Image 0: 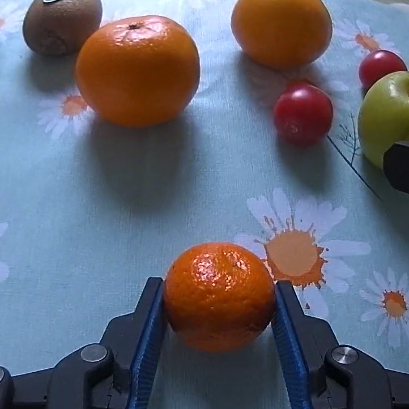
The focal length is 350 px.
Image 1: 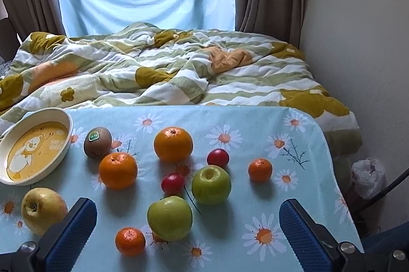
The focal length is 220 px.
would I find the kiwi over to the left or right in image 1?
left

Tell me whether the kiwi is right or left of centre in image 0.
left

